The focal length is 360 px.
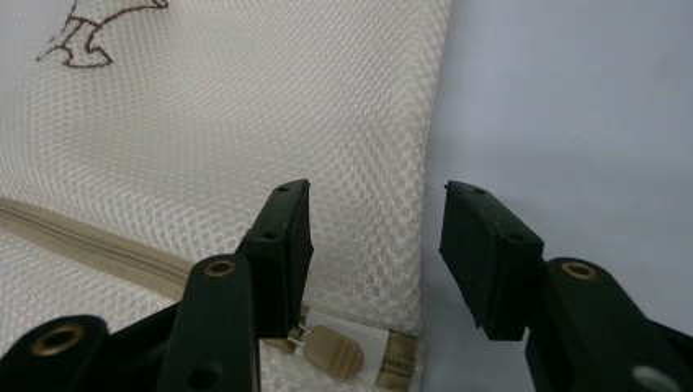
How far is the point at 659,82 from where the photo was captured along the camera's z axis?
136 mm

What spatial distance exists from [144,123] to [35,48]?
0.352ft

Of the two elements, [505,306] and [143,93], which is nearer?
[505,306]

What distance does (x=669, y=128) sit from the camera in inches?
5.06

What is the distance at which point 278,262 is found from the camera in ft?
0.23

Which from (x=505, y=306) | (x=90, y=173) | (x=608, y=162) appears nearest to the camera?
(x=505, y=306)

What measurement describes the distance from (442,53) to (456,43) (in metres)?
0.02

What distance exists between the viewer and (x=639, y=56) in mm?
141

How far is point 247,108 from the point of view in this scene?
0.17 m

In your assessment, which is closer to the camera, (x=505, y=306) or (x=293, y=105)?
(x=505, y=306)

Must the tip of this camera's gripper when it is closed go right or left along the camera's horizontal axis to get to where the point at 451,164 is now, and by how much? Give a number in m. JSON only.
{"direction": "right", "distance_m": 0.033}

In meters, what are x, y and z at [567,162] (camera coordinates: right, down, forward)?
(0.082, -0.012, 0.131)

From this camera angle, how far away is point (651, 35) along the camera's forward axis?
14.4 centimetres

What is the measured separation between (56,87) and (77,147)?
0.05m

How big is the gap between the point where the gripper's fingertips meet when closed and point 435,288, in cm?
3.5

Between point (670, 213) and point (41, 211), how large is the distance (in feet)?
0.82

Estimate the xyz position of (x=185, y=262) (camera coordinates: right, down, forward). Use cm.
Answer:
(-5.6, 2.3, 12.3)

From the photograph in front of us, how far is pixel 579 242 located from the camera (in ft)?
0.39

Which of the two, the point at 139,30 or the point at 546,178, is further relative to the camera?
the point at 139,30

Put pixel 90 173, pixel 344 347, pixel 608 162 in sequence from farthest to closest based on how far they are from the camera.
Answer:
pixel 90 173 → pixel 608 162 → pixel 344 347

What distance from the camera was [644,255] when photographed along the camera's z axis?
11.4 cm

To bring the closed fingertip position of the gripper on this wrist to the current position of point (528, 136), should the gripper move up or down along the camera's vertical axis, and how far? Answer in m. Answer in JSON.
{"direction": "up", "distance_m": 0.030}

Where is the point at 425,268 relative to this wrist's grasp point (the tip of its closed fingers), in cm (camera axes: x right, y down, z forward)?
(1.8, 1.8, 0.7)

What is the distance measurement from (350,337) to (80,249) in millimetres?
125

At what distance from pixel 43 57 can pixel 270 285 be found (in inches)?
8.97

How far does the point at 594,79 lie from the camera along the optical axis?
0.14 meters

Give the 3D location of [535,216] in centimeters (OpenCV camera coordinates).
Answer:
(6.7, 0.7, 12.6)
